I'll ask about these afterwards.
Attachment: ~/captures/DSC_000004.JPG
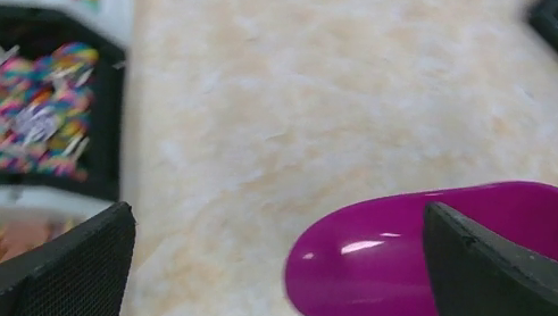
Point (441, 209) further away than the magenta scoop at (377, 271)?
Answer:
No
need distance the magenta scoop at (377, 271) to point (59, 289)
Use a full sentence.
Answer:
The distance separating the magenta scoop at (377, 271) and point (59, 289) is roughly 13.3 cm.
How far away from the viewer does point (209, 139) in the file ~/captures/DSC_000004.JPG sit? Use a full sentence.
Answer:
From where the picture was taken, point (209, 139) in the file ~/captures/DSC_000004.JPG is about 39.8 cm away.
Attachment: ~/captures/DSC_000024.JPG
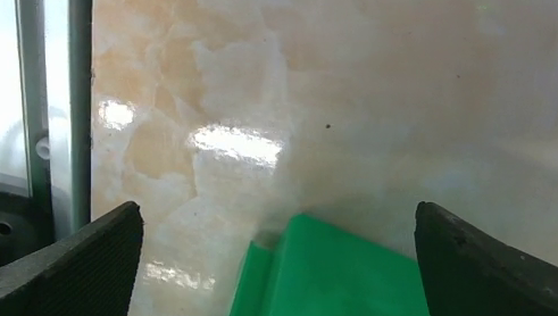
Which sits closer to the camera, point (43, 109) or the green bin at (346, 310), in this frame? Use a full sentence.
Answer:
When point (43, 109) and the green bin at (346, 310) are compared by distance to the camera, the closer is the green bin at (346, 310).
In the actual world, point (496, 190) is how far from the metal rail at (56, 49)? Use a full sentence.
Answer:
Point (496, 190) and the metal rail at (56, 49) sit about 15.9 cm from each other.
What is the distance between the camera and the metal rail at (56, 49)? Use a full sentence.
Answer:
The metal rail at (56, 49) has a depth from the camera of 16.8 cm.
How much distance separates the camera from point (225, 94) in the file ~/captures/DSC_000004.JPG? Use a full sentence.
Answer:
Point (225, 94) in the file ~/captures/DSC_000004.JPG lies at roughly 41.3 cm from the camera.
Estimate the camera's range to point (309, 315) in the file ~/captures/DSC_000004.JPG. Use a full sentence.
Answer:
The scene depth at point (309, 315) in the file ~/captures/DSC_000004.JPG is 20.2 cm.
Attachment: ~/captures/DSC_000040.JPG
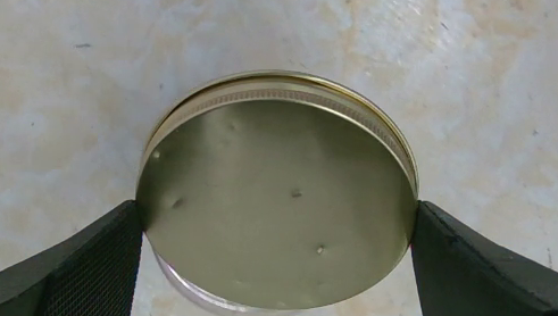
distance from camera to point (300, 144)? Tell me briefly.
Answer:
The distance between the lens and point (300, 144) is 12.7 cm.
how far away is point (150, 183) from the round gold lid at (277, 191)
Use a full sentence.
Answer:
The distance from the round gold lid at (277, 191) to point (150, 183) is 3.5 cm.
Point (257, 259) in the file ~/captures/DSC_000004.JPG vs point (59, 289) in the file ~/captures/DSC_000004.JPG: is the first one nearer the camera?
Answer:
No
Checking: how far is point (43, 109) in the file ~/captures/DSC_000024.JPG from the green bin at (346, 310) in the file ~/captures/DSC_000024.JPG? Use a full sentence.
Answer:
The distance of point (43, 109) in the file ~/captures/DSC_000024.JPG from the green bin at (346, 310) in the file ~/captures/DSC_000024.JPG is about 13.2 cm.
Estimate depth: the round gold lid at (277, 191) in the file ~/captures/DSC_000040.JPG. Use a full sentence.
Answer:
From the lens, the round gold lid at (277, 191) in the file ~/captures/DSC_000040.JPG is about 13.4 cm away.
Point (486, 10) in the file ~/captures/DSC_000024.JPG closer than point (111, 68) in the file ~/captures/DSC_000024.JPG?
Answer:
Yes
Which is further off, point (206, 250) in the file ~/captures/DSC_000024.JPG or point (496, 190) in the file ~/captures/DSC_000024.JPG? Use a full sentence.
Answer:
Checking point (206, 250) in the file ~/captures/DSC_000024.JPG against point (496, 190) in the file ~/captures/DSC_000024.JPG, the farther from the camera turns out to be point (206, 250) in the file ~/captures/DSC_000024.JPG.
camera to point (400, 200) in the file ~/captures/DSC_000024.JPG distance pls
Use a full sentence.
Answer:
Point (400, 200) in the file ~/captures/DSC_000024.JPG has a depth from the camera of 17.6 cm.
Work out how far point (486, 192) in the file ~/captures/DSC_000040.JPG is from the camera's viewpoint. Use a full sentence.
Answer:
The distance from the camera to point (486, 192) in the file ~/captures/DSC_000040.JPG is 25.3 cm.
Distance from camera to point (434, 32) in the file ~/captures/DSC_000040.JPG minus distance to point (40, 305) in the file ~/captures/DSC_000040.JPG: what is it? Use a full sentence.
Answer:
The extra depth of point (434, 32) in the file ~/captures/DSC_000040.JPG over point (40, 305) in the file ~/captures/DSC_000040.JPG is 15.4 cm.
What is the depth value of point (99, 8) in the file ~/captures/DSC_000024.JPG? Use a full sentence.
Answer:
Seen from the camera, point (99, 8) in the file ~/captures/DSC_000024.JPG lies at a depth of 15.8 cm.
